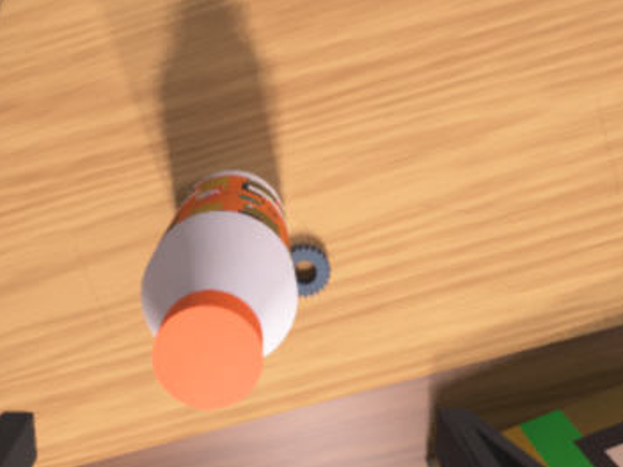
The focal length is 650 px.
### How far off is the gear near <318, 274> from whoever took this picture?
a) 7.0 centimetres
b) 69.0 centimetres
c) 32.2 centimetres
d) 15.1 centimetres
c

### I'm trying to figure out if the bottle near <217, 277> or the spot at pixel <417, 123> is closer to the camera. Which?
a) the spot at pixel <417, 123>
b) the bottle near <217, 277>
b

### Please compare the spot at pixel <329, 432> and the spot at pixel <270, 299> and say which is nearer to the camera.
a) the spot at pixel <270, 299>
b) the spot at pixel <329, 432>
a

